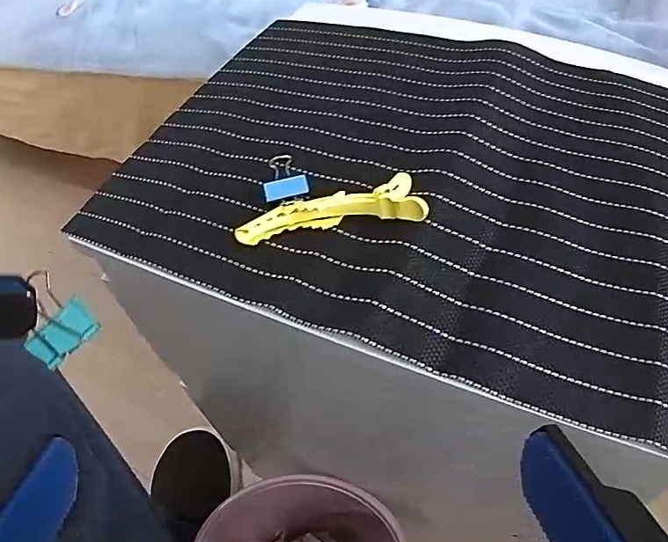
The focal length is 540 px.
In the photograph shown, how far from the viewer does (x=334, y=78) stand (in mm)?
405

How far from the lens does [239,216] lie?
0.321m

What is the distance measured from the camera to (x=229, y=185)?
339 millimetres

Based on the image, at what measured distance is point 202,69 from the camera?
66.3 centimetres

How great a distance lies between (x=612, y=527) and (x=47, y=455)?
0.355 ft

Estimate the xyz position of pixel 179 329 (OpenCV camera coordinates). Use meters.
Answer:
(-0.108, 0.041, 0.366)

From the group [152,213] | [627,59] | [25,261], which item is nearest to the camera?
[152,213]

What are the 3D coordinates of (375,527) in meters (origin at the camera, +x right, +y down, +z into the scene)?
(0.044, 0.253, 0.495)

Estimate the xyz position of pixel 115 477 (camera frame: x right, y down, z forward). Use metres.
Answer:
(-0.160, 0.153, 0.359)

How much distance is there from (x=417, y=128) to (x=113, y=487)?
33.6 cm

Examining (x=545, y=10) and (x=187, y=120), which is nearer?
(x=187, y=120)

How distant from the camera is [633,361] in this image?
9.02 inches

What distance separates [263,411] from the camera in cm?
42.8

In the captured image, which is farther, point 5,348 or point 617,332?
point 5,348

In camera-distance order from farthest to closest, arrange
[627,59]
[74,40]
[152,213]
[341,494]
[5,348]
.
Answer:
[74,40] > [341,494] > [627,59] > [152,213] > [5,348]

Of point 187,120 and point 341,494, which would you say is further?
point 341,494

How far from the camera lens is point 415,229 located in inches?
11.53

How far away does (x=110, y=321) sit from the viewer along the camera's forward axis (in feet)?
2.944

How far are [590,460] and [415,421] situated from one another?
0.102m

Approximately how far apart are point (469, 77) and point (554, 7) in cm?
29.1

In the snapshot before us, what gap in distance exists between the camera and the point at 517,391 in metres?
0.232

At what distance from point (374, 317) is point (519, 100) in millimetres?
208

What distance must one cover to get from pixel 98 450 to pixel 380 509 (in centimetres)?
25.7
